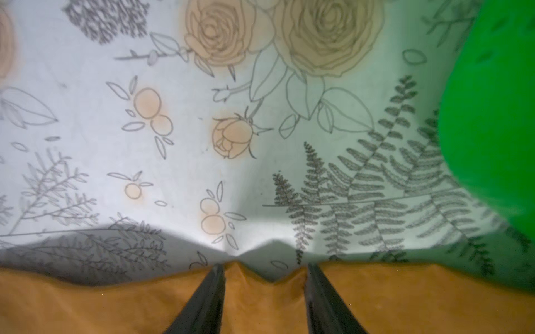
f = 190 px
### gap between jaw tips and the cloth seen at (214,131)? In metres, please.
I'd put it at 0.070 m.

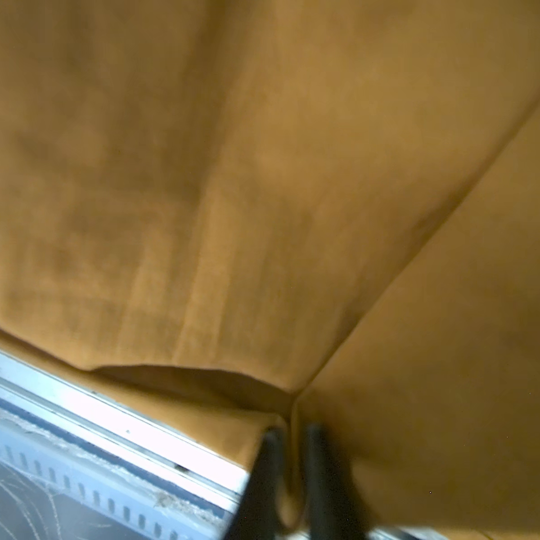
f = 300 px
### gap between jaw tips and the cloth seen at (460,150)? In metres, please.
I'd put it at 0.089 m.

